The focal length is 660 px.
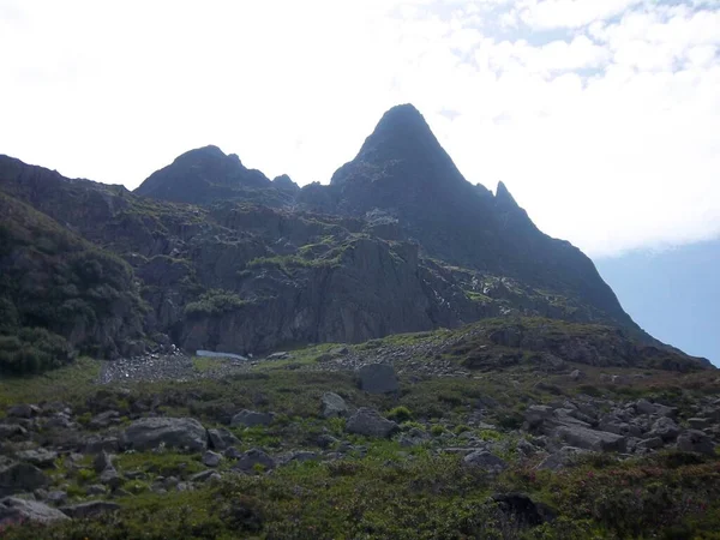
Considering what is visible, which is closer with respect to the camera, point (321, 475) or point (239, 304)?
point (321, 475)

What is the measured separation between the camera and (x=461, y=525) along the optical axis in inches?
448

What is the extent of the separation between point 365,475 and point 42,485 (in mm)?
6764

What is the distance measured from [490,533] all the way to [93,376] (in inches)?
1370

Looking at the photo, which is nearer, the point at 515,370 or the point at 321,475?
the point at 321,475

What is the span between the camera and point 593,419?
86.6 ft

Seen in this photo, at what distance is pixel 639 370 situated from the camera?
1902 inches

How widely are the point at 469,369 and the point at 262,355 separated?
32.4m

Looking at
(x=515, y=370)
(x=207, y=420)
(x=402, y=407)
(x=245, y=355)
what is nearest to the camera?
(x=207, y=420)

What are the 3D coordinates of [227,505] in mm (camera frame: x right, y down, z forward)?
(-2380, 4233, 11781)

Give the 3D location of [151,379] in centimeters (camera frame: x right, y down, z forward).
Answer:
(-1270, 670, 4003)

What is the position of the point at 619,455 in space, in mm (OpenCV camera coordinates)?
(7638, 5451, 19297)

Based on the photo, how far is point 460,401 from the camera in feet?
93.4

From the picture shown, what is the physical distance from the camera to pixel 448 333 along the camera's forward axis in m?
61.8

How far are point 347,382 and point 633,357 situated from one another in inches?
1275

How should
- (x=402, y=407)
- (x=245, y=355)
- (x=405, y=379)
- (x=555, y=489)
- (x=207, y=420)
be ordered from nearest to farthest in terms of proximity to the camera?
(x=555, y=489)
(x=207, y=420)
(x=402, y=407)
(x=405, y=379)
(x=245, y=355)

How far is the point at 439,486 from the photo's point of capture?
44.7 ft

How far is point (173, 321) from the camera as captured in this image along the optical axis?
71312 mm

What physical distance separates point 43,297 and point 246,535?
4181cm

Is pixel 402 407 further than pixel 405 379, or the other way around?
pixel 405 379

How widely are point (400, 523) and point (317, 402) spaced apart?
1360 centimetres

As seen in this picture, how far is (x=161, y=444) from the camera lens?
17.1 meters

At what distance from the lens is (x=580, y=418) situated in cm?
2612
